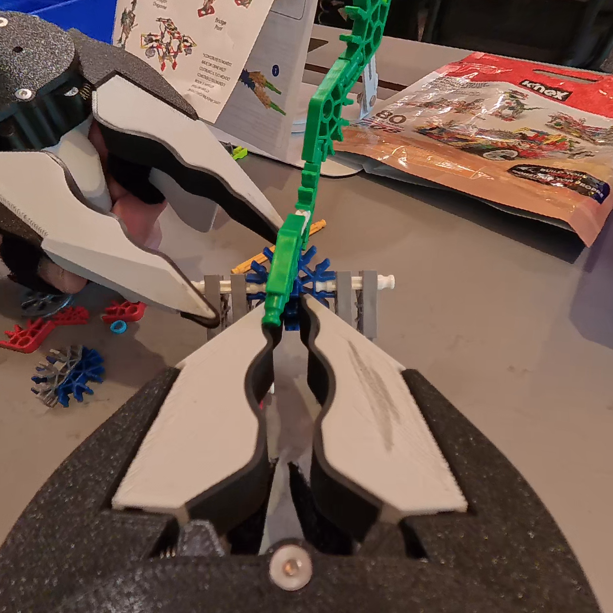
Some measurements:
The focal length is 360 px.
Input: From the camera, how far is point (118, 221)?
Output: ~13.3 cm
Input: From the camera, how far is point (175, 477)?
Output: ~6.4 cm
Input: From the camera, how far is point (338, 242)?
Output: ~28.0 cm
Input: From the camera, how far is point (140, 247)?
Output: ~13.1 cm
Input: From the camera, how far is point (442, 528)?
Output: ~5.8 cm
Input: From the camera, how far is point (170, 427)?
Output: ~7.5 cm
